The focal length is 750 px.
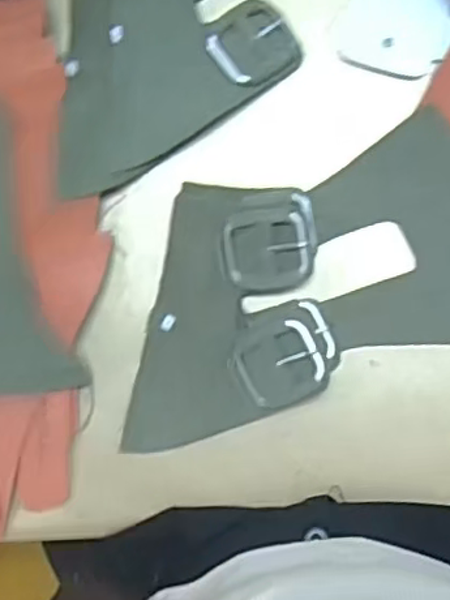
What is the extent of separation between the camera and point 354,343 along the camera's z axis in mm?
440

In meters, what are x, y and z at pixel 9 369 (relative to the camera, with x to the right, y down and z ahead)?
(-0.125, 0.041, 0.434)

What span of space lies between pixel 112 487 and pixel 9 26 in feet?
0.893

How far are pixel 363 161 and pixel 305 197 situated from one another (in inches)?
1.59

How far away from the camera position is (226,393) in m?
0.432

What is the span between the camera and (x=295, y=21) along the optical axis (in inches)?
17.10

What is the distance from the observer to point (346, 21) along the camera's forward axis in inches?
16.92

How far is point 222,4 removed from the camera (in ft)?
1.430

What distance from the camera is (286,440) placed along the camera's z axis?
17.25 inches

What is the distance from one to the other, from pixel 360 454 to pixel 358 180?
158 millimetres

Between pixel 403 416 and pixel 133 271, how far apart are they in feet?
0.585

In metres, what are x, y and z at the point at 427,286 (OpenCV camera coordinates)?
(0.116, -0.008, 0.436)

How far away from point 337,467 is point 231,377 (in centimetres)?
8.0

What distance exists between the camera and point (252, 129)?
0.445 m

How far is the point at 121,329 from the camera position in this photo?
44.6 centimetres

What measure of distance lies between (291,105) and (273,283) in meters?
0.108

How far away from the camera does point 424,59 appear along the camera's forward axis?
42.4 cm

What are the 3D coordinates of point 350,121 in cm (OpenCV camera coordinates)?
(7.3, -10.4, 43.8)
